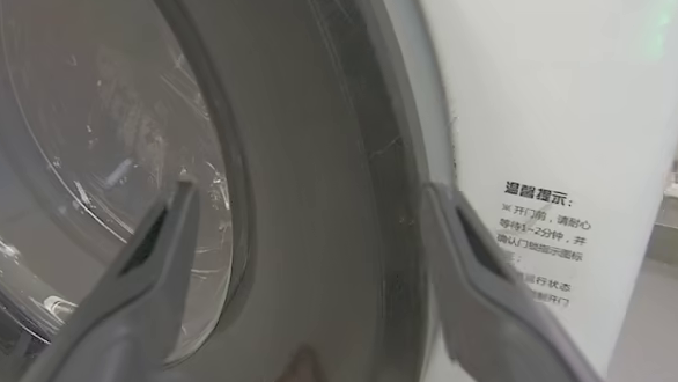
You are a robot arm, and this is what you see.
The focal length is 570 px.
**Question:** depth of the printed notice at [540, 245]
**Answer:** about 8.4 inches

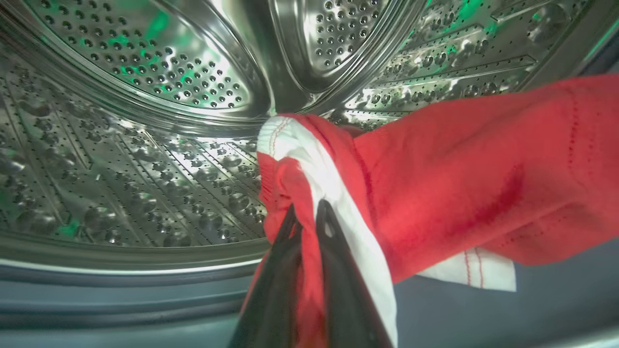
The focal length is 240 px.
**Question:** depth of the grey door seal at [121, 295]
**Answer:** about 6.6 inches

